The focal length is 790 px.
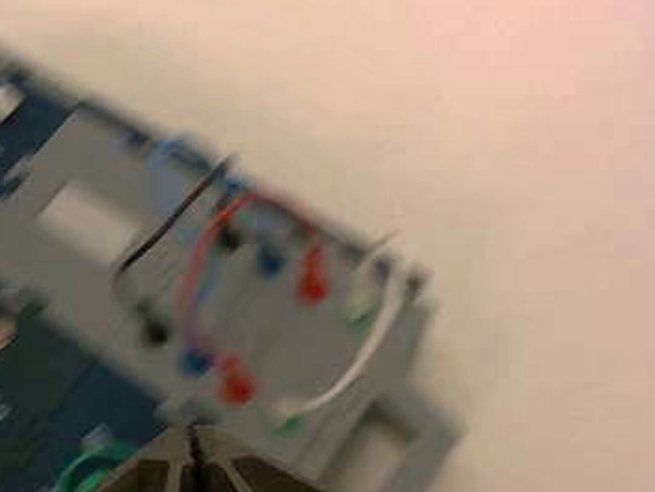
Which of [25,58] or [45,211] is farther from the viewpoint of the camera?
[25,58]

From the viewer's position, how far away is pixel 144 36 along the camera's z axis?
53.9 cm

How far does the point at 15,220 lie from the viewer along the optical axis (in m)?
0.366

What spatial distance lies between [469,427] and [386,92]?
212mm

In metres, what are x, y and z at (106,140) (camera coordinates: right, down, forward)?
(-0.110, -0.053, 0.388)

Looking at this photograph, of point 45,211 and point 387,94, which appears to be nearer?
point 45,211

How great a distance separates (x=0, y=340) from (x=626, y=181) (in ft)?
1.135

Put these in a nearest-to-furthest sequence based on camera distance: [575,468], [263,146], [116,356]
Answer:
[116,356] → [575,468] → [263,146]

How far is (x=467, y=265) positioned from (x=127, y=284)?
0.644 ft

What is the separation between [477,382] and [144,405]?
183 millimetres

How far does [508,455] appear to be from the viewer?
41.1cm

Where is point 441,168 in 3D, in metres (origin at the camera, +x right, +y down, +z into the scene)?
(0.062, -0.043, 0.488)

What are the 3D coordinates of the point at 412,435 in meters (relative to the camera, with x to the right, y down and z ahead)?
(0.040, 0.094, 0.404)

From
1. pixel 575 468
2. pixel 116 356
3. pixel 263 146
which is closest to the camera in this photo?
pixel 116 356

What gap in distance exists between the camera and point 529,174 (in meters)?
0.487

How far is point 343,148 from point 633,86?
0.545ft

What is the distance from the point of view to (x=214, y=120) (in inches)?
19.93

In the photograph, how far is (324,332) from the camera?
1.140 ft

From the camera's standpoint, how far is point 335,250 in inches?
14.41

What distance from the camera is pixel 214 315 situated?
347 mm

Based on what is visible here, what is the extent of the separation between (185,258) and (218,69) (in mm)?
205

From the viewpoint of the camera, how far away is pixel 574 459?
0.411 metres

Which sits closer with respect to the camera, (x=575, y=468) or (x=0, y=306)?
(x=0, y=306)
